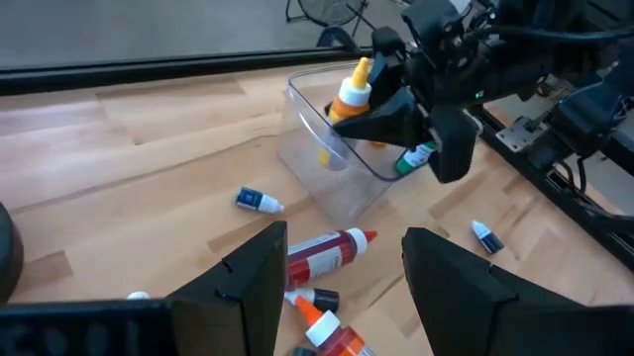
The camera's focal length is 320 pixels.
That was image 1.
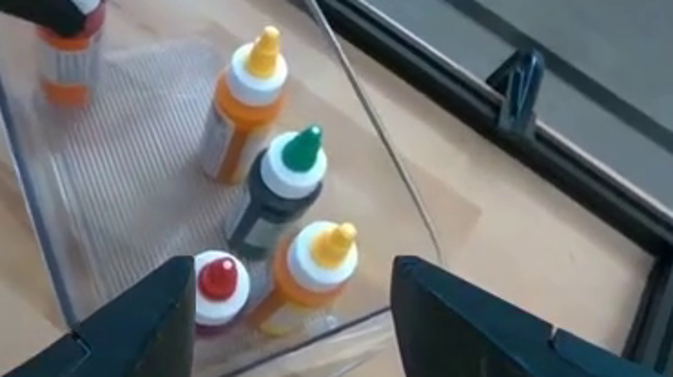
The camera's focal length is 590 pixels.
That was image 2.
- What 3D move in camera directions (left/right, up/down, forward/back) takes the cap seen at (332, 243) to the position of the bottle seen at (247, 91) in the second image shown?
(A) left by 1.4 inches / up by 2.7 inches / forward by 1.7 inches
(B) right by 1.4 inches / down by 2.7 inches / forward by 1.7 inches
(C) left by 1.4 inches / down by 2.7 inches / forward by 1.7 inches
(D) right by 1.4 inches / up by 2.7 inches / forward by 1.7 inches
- A
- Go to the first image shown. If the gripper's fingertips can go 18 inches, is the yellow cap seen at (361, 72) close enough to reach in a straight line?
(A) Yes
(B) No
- A
